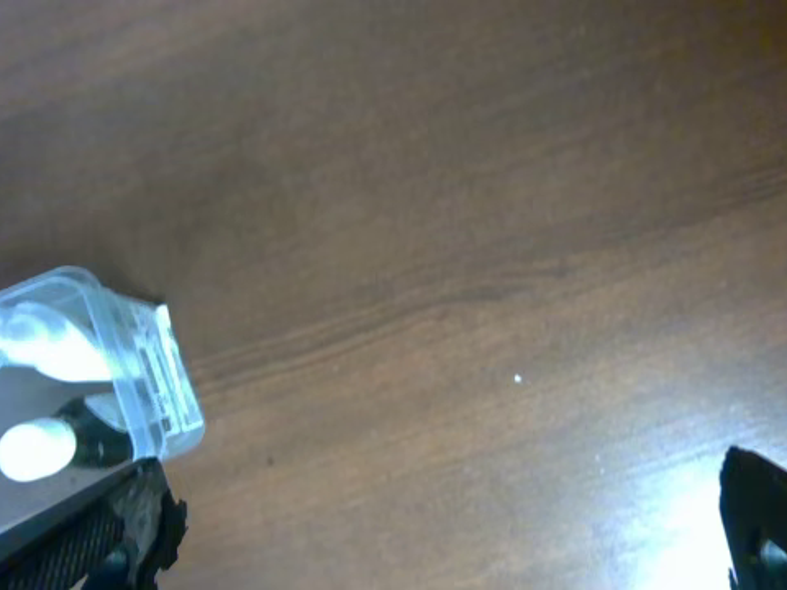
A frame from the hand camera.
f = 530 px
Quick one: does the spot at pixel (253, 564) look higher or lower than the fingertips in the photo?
The spot at pixel (253, 564) is lower in the photo.
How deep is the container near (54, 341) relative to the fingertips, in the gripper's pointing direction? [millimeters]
195 millimeters along the approach axis.
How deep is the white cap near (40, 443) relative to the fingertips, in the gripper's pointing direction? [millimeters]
153 millimeters along the approach axis.
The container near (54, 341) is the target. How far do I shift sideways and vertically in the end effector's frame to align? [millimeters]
To line the gripper up with the container near (54, 341) in its own frame, it should move 216 millimeters left and 83 millimeters down.
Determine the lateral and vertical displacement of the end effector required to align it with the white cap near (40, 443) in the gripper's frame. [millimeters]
The gripper should go 209 millimeters left and 122 millimeters down.
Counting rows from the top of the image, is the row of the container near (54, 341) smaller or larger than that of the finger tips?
The row number is smaller for the container near (54, 341).
